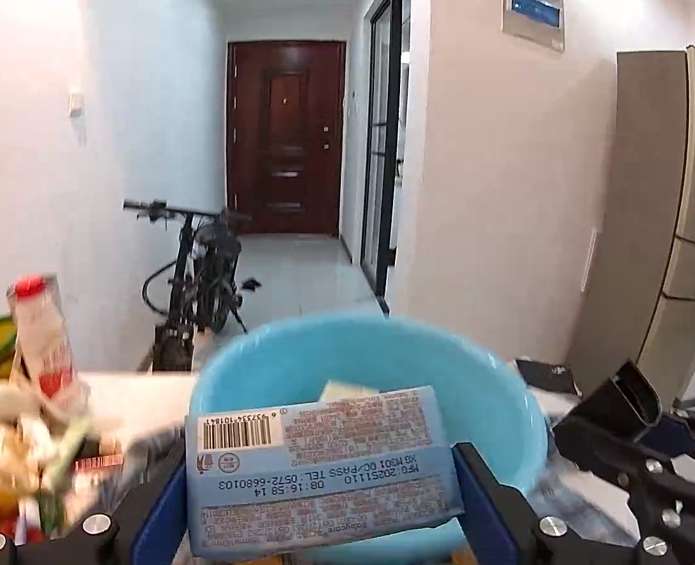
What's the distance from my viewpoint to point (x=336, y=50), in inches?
140.0

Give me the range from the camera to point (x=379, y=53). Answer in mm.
2673

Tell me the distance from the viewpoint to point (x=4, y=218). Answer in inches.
28.3

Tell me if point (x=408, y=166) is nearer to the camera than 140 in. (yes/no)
Yes

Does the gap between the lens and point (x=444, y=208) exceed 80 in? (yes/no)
No

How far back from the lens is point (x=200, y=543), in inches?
3.0

